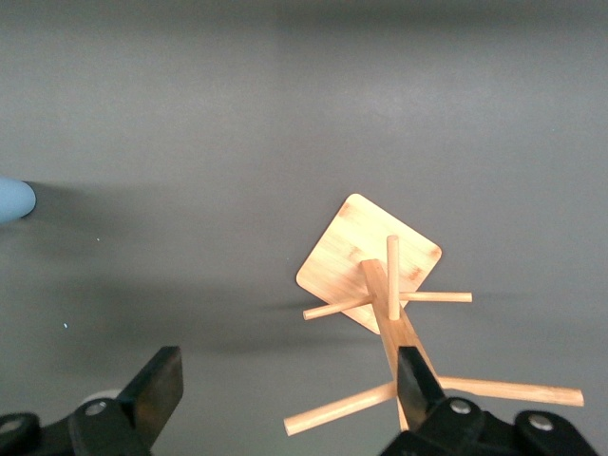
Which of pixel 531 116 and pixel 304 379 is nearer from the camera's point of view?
pixel 531 116

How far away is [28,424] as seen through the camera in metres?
0.10

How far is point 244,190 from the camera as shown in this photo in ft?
1.78

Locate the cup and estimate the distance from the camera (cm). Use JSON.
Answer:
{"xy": [14, 198], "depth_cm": 51.5}

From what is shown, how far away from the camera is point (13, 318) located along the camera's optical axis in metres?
0.59

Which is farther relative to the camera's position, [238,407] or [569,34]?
[238,407]

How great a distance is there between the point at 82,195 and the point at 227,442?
459 mm

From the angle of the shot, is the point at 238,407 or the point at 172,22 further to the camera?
the point at 238,407

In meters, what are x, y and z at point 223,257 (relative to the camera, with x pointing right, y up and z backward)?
(-0.126, -0.043, -0.560)

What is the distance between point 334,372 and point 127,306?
344 millimetres

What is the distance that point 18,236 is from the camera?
571 mm

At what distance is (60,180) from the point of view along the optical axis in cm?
55.5

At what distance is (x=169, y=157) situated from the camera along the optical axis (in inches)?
21.34

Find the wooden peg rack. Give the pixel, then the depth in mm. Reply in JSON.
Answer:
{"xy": [380, 275], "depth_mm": 453}

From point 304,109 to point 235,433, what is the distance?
1.726 feet

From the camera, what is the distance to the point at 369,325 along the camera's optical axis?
55.8cm

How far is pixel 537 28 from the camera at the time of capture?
0.49m

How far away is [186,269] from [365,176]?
305 mm

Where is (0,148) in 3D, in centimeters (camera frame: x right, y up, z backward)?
(-46.4, 12.3, -55.2)
